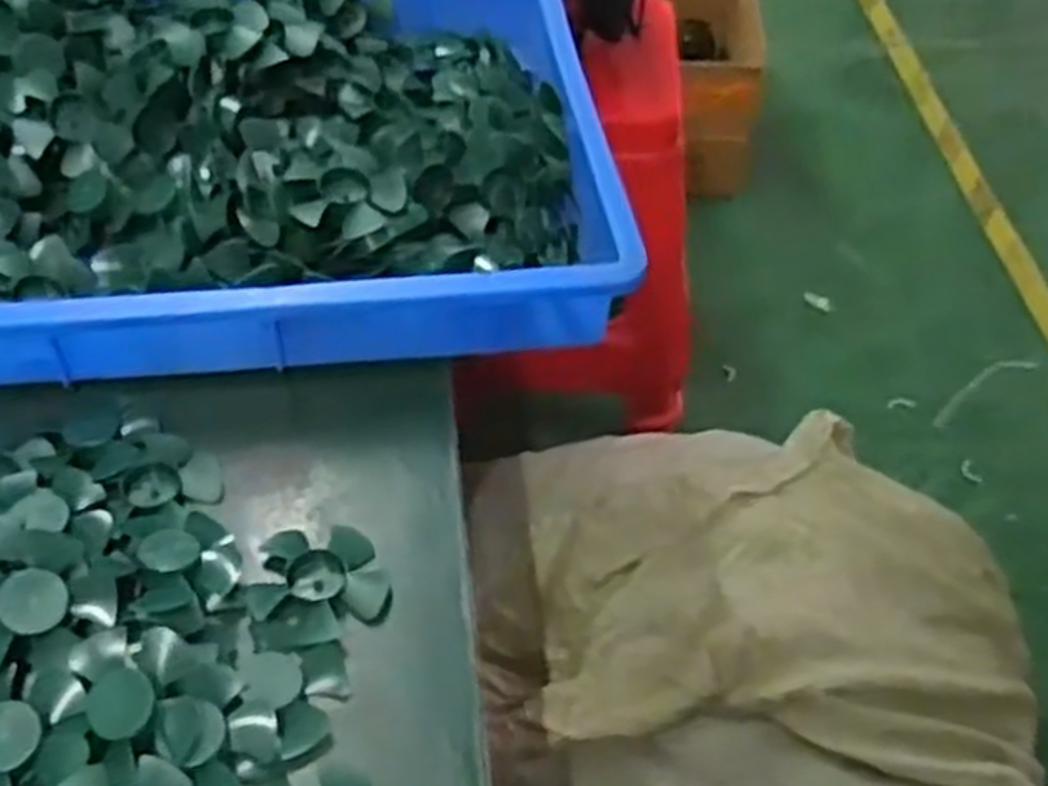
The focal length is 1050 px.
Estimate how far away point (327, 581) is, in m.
0.54
